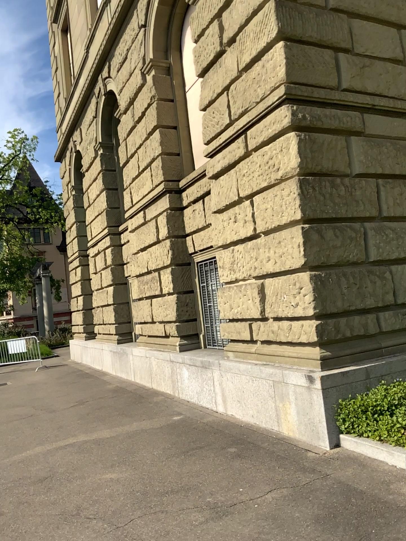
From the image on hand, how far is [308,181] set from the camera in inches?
190

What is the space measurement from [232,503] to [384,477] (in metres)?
1.25

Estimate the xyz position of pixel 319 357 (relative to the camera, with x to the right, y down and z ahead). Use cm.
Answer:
(122, 97, 468)

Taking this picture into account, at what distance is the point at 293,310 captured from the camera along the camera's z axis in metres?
4.74

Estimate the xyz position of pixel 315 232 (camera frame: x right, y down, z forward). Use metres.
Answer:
(1.21, -0.34, 4.80)

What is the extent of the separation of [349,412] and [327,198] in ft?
7.26

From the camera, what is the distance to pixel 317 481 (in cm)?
362

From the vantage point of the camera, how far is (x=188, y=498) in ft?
11.8

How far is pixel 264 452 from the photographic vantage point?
14.4 feet

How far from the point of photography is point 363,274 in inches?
191

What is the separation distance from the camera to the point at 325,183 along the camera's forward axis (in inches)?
193

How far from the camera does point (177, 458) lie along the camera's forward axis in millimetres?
4434

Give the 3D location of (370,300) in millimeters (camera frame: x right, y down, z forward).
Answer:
(1803, 381, 4816)

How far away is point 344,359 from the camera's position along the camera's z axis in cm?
467

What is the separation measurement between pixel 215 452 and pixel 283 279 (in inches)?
75.7
